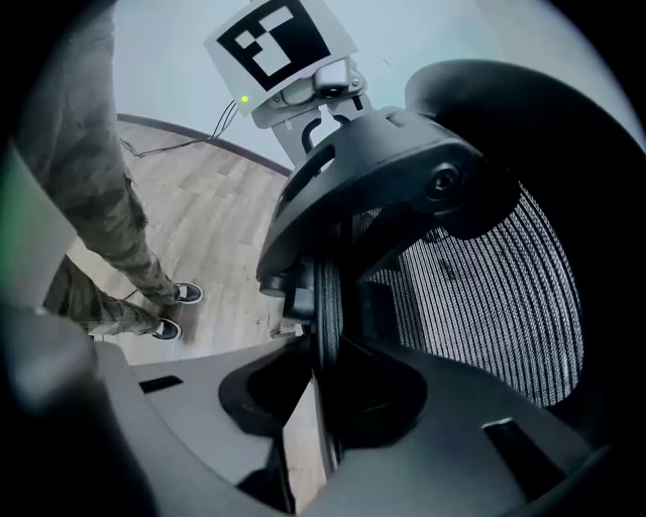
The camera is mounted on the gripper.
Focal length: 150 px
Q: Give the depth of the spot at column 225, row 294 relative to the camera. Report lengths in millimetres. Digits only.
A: 767
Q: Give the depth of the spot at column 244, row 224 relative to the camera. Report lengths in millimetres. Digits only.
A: 1016
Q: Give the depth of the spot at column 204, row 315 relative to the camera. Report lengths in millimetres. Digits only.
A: 652
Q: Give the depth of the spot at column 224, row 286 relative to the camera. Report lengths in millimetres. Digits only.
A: 780
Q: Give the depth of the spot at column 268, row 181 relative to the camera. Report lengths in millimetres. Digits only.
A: 1342
